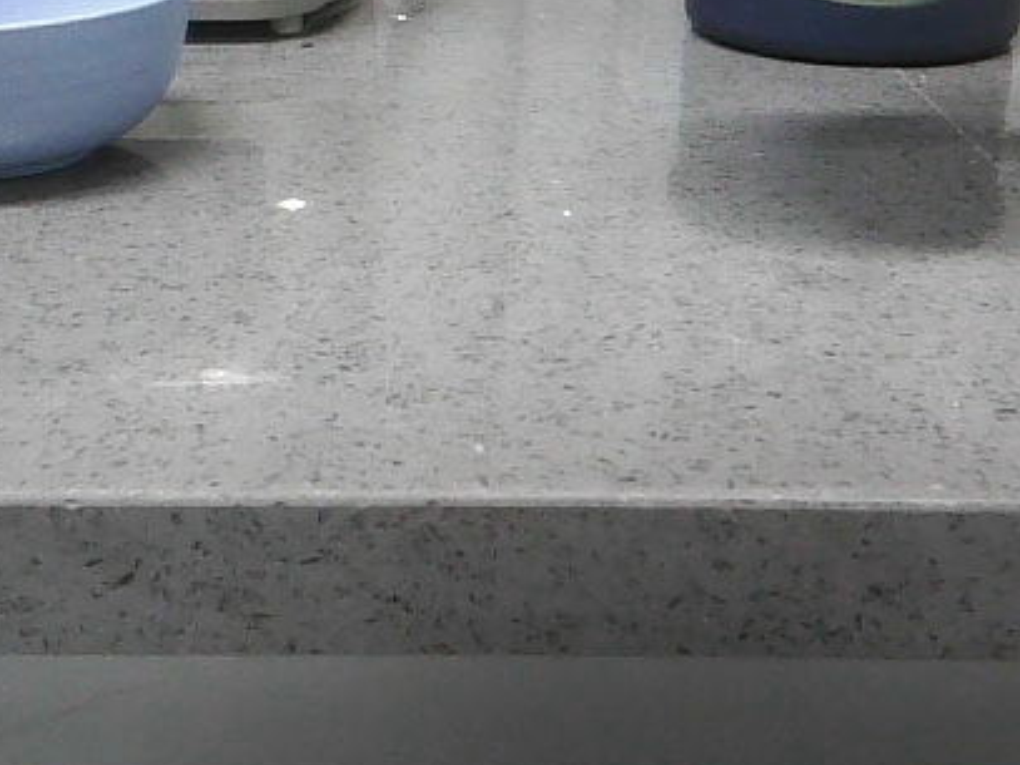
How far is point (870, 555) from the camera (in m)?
0.247
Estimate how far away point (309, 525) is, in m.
0.245
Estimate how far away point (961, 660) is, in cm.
28.4
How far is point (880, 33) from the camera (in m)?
0.535
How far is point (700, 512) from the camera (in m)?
0.243
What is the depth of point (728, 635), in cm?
25.5
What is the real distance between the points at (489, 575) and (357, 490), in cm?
3.2
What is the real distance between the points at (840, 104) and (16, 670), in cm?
40.3
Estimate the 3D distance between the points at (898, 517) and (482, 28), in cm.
70.0
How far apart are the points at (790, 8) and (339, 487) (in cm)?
37.2
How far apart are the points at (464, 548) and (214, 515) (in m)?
0.050
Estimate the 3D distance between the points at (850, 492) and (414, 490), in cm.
8.6
